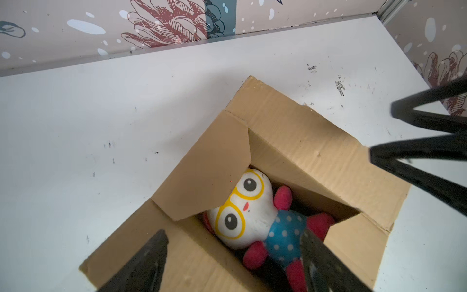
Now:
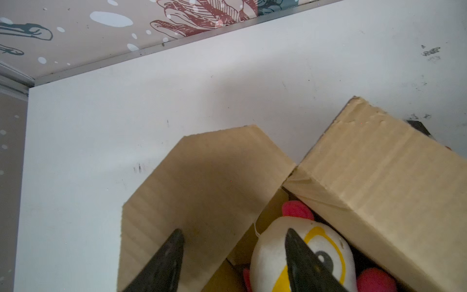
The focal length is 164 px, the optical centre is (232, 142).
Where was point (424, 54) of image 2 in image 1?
[308, 69]
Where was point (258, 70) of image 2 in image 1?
[207, 73]
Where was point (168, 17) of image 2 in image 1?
[137, 31]
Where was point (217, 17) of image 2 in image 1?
[177, 36]
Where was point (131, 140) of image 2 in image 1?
[101, 123]
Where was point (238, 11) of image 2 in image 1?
[192, 33]
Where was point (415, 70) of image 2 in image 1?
[304, 77]
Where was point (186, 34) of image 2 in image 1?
[151, 46]
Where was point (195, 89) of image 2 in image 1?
[159, 85]
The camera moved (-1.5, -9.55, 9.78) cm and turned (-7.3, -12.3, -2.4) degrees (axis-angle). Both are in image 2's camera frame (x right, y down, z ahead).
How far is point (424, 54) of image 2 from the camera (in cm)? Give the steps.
Match in image 1: (308, 69)
Lens distortion: small, but non-square pixels can throw off triangulation
Depth by eye ≈ 28.2 cm
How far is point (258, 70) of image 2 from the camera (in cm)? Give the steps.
Match in image 1: (207, 73)
Lens distortion: small, but non-square pixels can throw off triangulation
Depth by eye ≈ 30.8 cm
